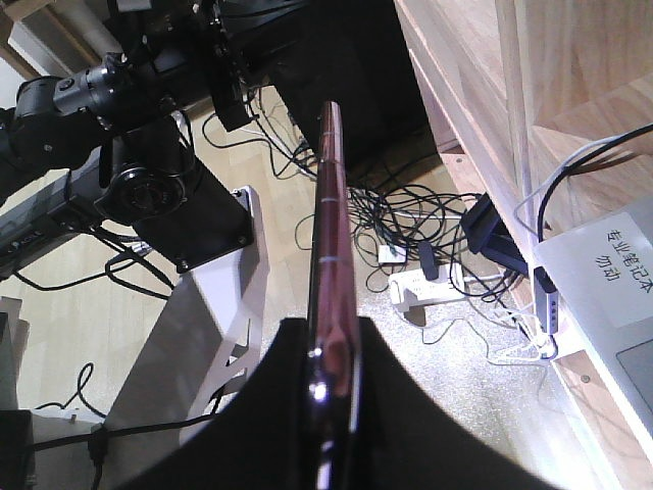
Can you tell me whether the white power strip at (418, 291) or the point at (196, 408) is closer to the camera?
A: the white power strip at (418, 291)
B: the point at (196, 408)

B

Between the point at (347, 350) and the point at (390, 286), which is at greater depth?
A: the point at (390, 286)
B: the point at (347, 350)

A

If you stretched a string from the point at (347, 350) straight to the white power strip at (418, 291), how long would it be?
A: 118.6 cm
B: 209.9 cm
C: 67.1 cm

A

